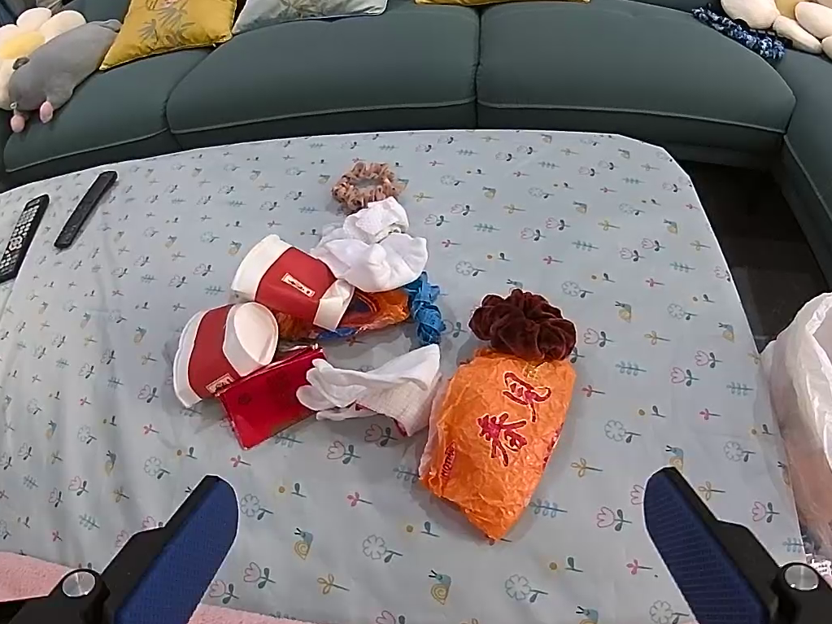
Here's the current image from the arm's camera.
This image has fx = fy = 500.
true width of the orange wrapper seen at (496, 425) (m):
0.082
the red packet seen at (261, 403)–the orange wrapper seen at (496, 425) distance (m):
0.181
the orange wrapper seen at (496, 425) z-depth (m):
0.322
